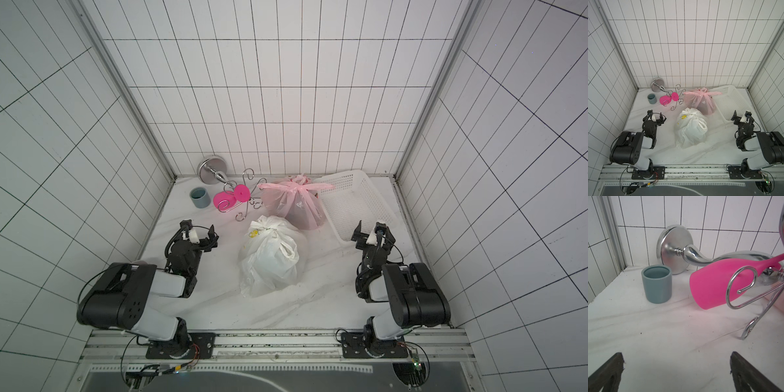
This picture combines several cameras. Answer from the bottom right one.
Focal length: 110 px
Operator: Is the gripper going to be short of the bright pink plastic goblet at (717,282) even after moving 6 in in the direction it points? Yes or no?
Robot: No.
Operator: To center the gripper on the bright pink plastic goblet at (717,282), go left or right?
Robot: Right.
